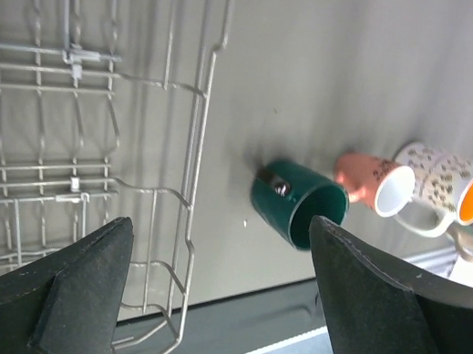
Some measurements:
In Hebrew reading order, which of the pink mug at pixel x=375, y=181 or the green mug at pixel x=291, y=193 would be read first?
The pink mug
Suppose something hits the green mug at pixel x=291, y=193 on the side opposite the pink mug at pixel x=375, y=181. Does the green mug at pixel x=291, y=193 move right or left in the image?
Right
Which side of the image centre has room free of the dish rack at pixel x=66, y=87, right or left?
Right
